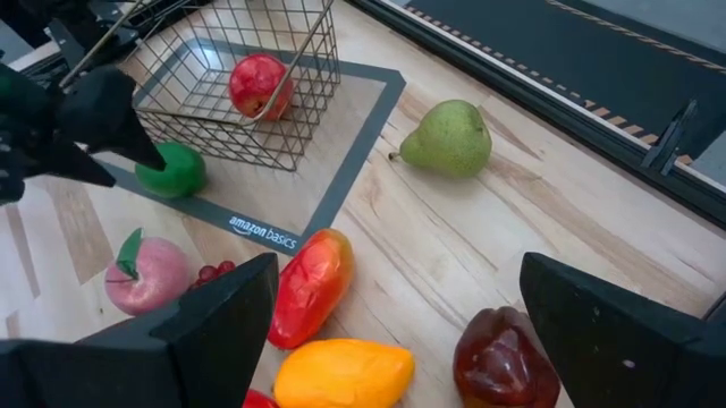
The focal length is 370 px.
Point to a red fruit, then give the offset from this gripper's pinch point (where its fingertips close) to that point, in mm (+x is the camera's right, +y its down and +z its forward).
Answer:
(260, 85), offset (-135, -160, 323)

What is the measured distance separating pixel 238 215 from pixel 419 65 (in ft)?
1.031

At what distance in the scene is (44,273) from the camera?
445 millimetres

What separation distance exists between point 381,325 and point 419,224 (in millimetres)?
111

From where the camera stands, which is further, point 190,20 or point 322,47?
point 190,20

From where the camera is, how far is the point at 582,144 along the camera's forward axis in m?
0.406

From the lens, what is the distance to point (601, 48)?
1570 millimetres

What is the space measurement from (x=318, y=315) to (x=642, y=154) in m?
0.355

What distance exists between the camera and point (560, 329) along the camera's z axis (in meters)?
0.088

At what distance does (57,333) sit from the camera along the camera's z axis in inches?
15.80

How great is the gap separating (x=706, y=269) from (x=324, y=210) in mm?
364

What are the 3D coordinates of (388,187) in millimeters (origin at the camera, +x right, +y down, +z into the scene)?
(24, -21, 422)

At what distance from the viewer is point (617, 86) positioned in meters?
1.446

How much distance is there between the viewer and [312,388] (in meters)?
0.285

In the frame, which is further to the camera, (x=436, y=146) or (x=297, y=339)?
(x=436, y=146)

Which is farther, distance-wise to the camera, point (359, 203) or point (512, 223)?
point (359, 203)

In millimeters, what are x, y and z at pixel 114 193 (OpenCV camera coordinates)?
(-339, -18, 492)

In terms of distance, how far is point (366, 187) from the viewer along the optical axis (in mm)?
427
